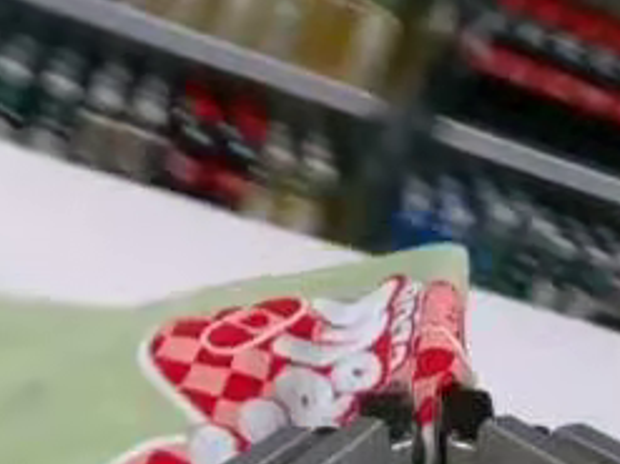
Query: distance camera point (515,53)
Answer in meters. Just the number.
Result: 1.345
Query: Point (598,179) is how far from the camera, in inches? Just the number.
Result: 55.7
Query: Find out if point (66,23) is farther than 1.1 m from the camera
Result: yep
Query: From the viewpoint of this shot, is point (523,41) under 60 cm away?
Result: nope
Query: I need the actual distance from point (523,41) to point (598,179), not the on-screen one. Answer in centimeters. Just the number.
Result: 28.1
